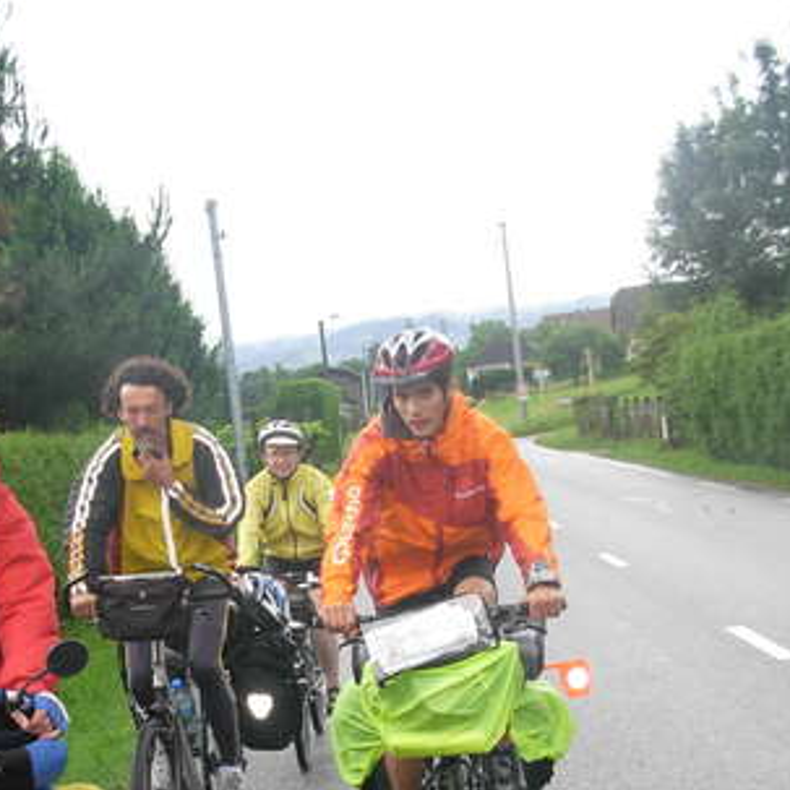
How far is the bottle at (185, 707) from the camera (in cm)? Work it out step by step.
Edges: (179, 677), (196, 746)
Actual span ≈ 23.3 cm
Apparent span = sqrt((196 - 179)^2 + (746 - 677)^2) = 71 px
Focal length ≈ 1710 px
Distance from the camera = focal length * actual span / apparent span = 1710 * 23.3 / 71 = 561.2 cm
